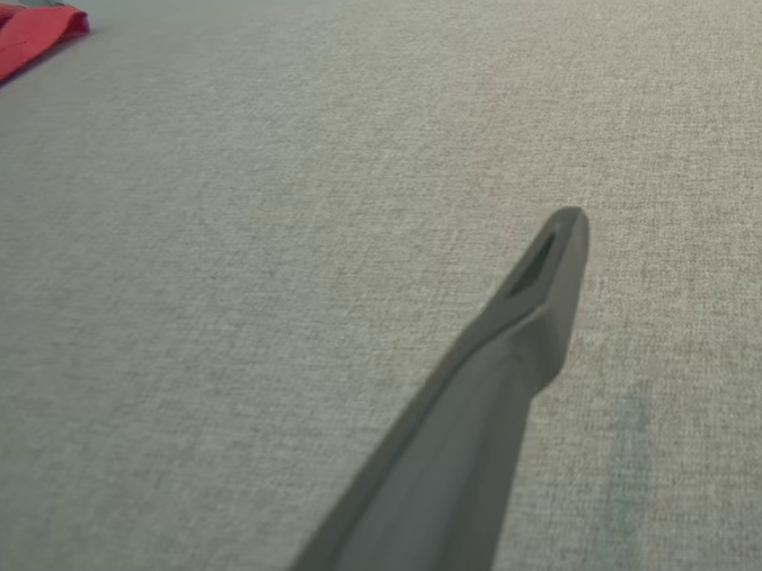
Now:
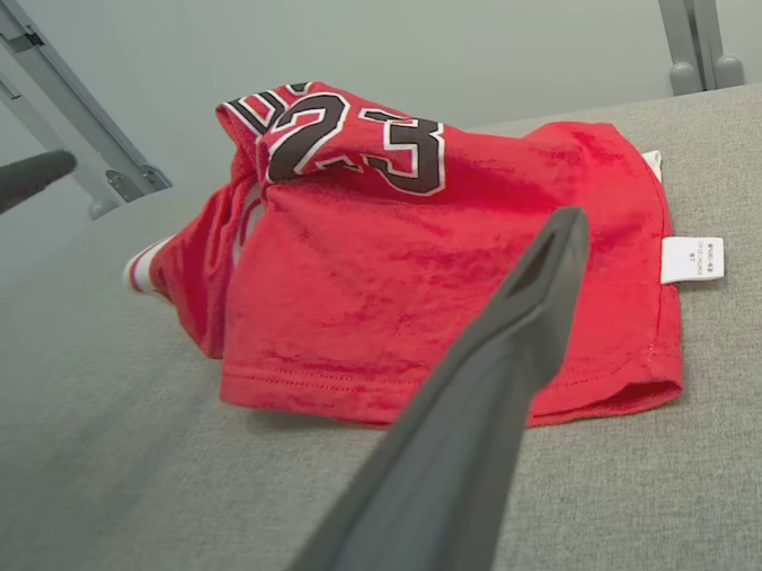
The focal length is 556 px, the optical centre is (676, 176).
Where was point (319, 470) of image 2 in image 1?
[68, 488]
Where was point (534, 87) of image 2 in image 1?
out of view
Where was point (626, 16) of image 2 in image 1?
out of view
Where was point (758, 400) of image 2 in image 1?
out of view
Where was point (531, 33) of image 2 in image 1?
out of view
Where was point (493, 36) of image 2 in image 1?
out of view
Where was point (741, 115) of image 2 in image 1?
out of view
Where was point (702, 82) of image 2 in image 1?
out of view
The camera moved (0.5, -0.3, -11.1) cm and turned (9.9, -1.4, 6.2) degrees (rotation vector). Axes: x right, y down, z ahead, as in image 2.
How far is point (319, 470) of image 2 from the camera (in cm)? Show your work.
Same point in image 1: (68, 488)
Lens distortion: too large to triangulate
Depth ~ 23.5 cm
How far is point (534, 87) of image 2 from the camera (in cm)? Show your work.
Same point in image 1: out of view, so can't triangulate
Depth ~ 85.6 cm
